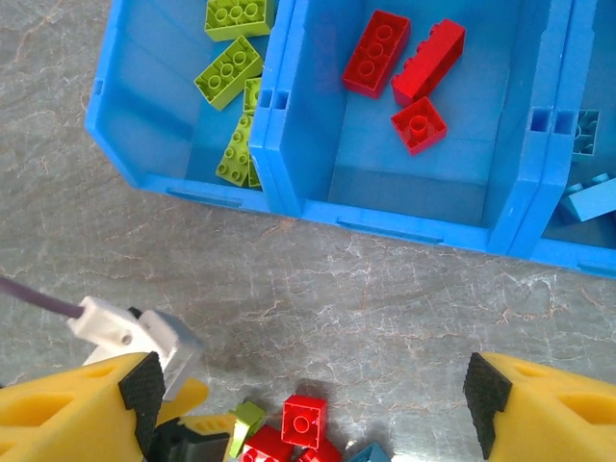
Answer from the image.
Does pixel (336, 54) lie beyond 70 cm of the camera? no
If you stretched a string from pixel (87, 446) straight to the blue bin at (290, 197), how long would it be? Roughly is fine. 21 cm
Can you measure pixel (375, 423) to pixel (341, 301)? Roughly is fine. 10 cm
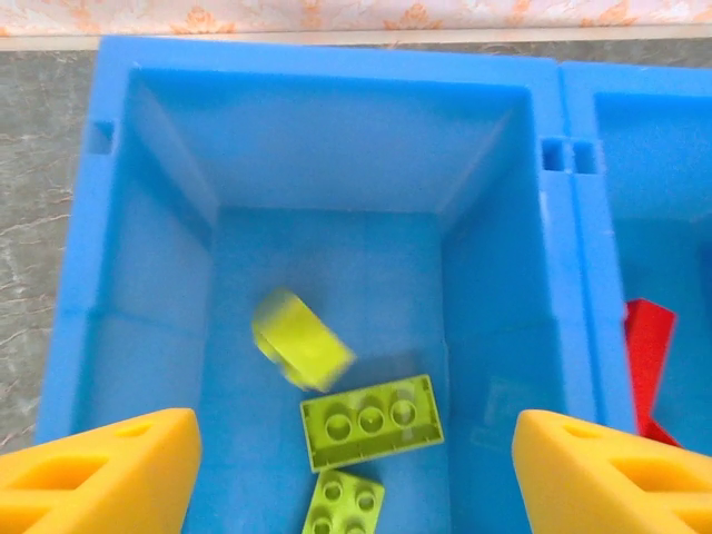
Does pixel (186, 470) lie beyond 6 cm of the camera? yes
If you stretched a string from the dividing wall at (573, 279) straight to the red brick at (648, 346), how long would it be? Roughly is fine. 11 cm
Can you measure pixel (186, 470) to pixel (604, 94)? Roughly is fine. 17 cm
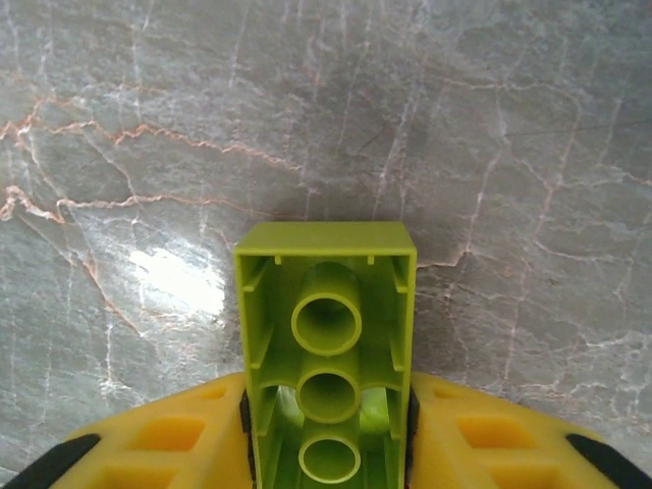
Does pixel (495, 258) lie beyond 4.6 cm of the camera? yes
If you stretched a string from pixel (40, 286) straight to the yellow-green brick at (326, 345), how long would it be? Roughly is fine. 8 cm
Can you measure pixel (152, 143) to pixel (463, 61)? Roughly is fine. 7 cm
